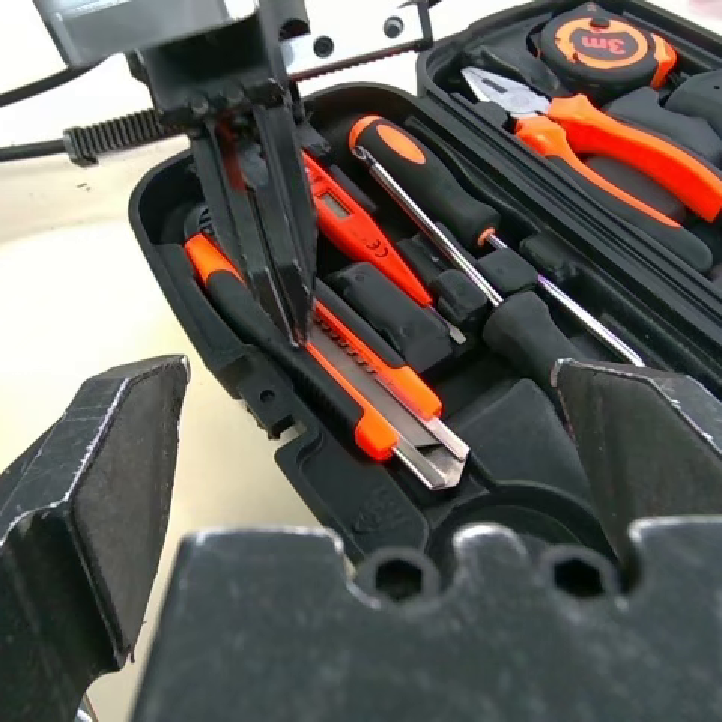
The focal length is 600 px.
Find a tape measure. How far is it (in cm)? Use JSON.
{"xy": [602, 56], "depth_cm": 28.9}
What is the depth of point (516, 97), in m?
0.280
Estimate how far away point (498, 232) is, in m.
0.240
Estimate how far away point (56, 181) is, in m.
0.292
